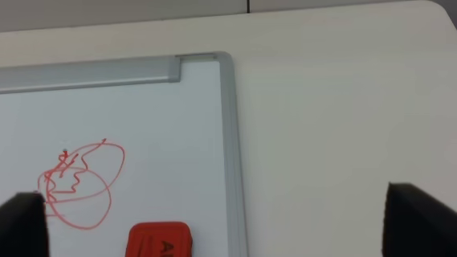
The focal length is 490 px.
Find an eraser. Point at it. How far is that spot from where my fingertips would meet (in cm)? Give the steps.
Where the fingertips would meet: pixel (212, 209), depth ≈ 12.0 cm
Eraser: pixel (159, 251), depth ≈ 43.4 cm
Forward = object depth - fingertip depth = 43.4 - 12.0 = 31.4 cm
Right of the fingertips ≈ -4.0 cm
Down from the fingertips ≈ 11.4 cm
Straight-line distance = sqrt(forward^2 + right^2 + down^2) = sqrt(31.4^2 + (-4.0)^2 + 11.4^2) = 33.6 cm
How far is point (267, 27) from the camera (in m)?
0.679
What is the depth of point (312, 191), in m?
0.487
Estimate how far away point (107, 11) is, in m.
0.706
